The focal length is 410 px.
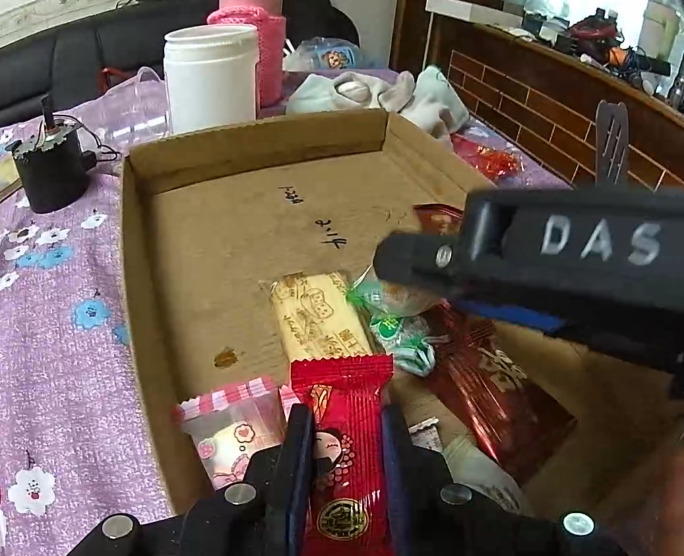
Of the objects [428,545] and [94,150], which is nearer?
[428,545]

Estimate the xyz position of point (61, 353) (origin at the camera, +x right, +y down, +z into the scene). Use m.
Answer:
(-0.142, 0.035, 0.167)

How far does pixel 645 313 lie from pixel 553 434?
110 millimetres

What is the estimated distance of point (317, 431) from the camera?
11.3cm

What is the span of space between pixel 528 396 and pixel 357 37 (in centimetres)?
156.3

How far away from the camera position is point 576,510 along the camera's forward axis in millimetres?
128

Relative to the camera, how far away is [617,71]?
668 millimetres

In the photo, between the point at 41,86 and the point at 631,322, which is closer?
the point at 631,322

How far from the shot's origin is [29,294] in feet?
0.63

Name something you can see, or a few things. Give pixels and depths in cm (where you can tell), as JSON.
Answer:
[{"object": "green candy", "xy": [392, 301], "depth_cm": 16.5}, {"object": "red snack packet", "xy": [345, 482], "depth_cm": 10.2}, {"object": "pink-sleeved flask", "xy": [253, 27], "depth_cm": 31.2}, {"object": "pink-and-white packet", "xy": [230, 429], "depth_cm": 13.5}, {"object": "beige biscuit pack", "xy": [322, 317], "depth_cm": 18.0}, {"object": "shallow cardboard box", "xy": [138, 251]}]

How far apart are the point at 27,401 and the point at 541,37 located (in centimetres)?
118.9

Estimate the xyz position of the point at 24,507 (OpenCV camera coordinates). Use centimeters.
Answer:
(-13.3, 9.2, 10.9)

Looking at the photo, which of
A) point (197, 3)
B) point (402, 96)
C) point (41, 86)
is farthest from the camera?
point (197, 3)

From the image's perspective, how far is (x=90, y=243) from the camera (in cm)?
22.7

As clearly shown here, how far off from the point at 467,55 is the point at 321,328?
1192 mm

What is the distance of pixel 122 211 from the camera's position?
0.19 metres

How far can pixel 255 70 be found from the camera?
0.31m

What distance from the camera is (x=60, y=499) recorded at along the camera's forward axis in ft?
0.38
